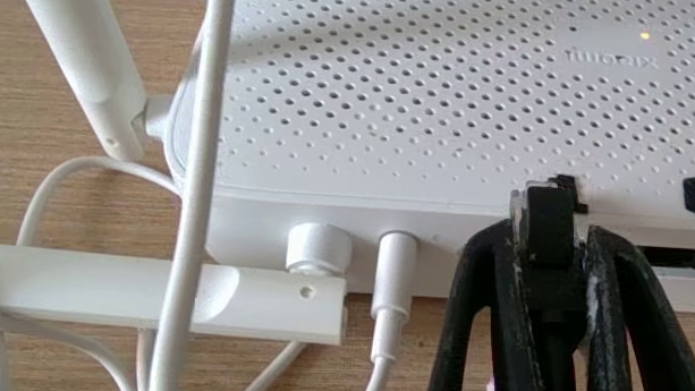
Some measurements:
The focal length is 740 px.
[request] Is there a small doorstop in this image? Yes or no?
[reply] no
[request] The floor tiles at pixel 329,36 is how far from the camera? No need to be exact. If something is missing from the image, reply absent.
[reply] absent
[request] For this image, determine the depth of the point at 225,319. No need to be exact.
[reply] roughly 6 inches
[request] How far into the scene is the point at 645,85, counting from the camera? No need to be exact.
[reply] roughly 7 inches
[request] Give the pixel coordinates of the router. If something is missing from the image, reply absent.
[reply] 577,66
